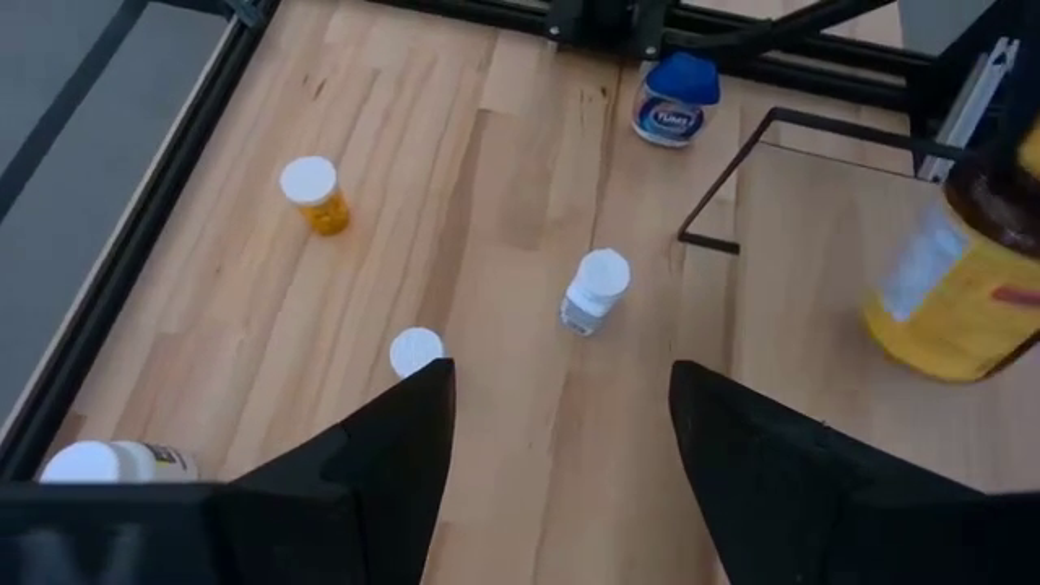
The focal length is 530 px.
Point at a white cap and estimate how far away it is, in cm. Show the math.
Pixel: (416, 348)
Edge pixels: (391, 361), (436, 336)
Apparent size = √((436 − 391)² + (361 − 336)²) = 51 px
Actual size ≈ 3.7 cm
Depth = focal length × actual size ÷ apparent size = 530 × 3.7 ÷ 51 = 38.5 cm
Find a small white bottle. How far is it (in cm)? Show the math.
Pixel: (597, 286)
Edge pixels: (572, 279), (615, 301)
Apparent size = √((615 − 572)² + (301 − 279)²) = 48 px
Actual size ≈ 3.8 cm
Depth = focal length × actual size ÷ apparent size = 530 × 3.8 ÷ 48 = 42.0 cm
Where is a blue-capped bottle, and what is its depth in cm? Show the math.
Pixel: (680, 90)
Edge pixels: (655, 143), (697, 59)
Apparent size = √((697 − 655)² + (143 − 59)²) = 94 px
Actual size ≈ 8.8 cm
Depth = focal length × actual size ÷ apparent size = 530 × 8.8 ÷ 94 = 49.6 cm
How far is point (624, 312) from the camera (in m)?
0.484
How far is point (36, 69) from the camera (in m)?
1.634
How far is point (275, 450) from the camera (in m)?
0.420
